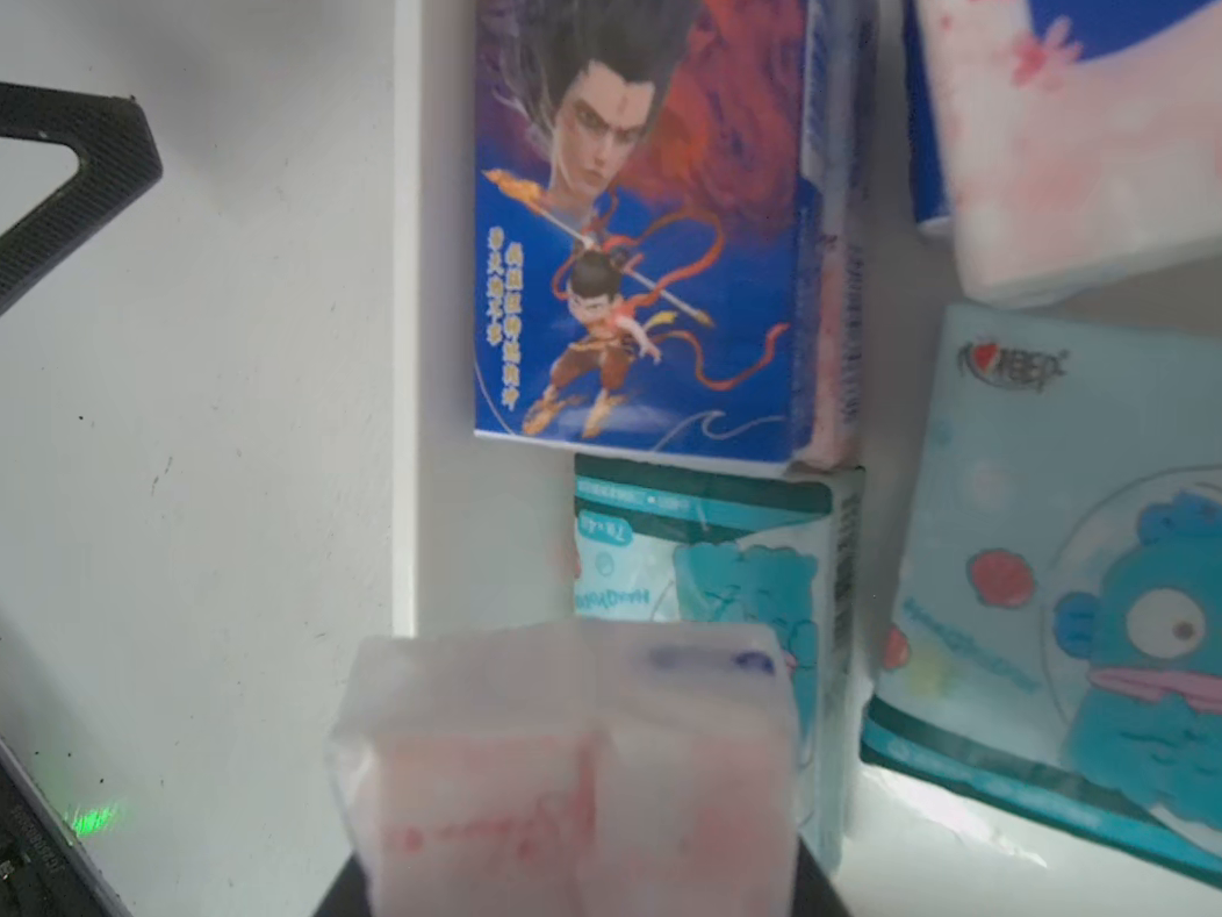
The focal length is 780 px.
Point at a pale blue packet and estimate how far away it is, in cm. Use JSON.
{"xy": [1140, 471], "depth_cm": 11.6}
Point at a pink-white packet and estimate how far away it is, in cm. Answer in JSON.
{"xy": [559, 766], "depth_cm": 6.7}
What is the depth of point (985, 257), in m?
0.081
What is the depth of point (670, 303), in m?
0.113
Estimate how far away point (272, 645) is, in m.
0.237
